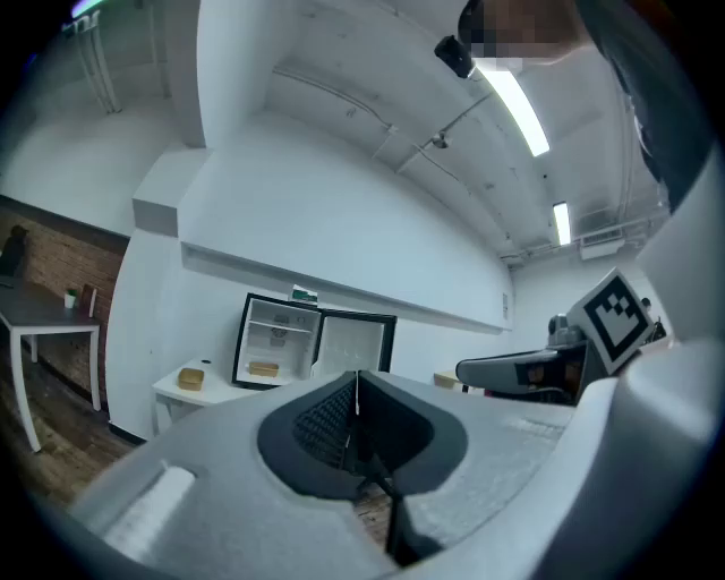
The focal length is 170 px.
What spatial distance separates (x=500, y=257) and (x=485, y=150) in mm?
2756

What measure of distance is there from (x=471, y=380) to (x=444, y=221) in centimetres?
260.2

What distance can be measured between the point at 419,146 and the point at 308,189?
1336mm

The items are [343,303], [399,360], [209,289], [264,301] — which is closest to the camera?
[264,301]

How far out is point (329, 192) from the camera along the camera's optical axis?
138.7cm

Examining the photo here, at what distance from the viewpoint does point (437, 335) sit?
6.477 ft

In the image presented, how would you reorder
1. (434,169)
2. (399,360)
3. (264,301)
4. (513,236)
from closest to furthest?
(264,301), (399,360), (434,169), (513,236)

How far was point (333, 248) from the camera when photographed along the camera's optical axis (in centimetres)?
132.6

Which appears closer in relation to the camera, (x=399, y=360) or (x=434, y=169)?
(x=399, y=360)

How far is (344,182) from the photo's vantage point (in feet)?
4.87

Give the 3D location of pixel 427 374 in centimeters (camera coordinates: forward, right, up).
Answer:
(182.2, 78.2, -102.3)

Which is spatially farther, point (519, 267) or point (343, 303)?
point (519, 267)

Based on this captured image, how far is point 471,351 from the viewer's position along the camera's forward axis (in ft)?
7.76

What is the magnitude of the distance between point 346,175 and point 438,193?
1.47 metres

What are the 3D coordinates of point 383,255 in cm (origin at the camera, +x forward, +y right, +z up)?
(156.8, 20.5, 30.5)

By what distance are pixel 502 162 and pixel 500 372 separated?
2855mm

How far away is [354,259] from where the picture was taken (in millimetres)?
1403

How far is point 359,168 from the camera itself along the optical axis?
161.6 cm

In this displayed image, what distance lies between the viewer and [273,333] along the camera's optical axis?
980 mm

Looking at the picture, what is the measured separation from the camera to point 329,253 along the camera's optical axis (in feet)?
4.27

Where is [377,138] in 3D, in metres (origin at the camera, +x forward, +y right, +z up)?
(1.551, 0.183, 1.677)

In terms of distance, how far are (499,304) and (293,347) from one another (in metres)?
3.76

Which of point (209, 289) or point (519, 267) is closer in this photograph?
point (209, 289)
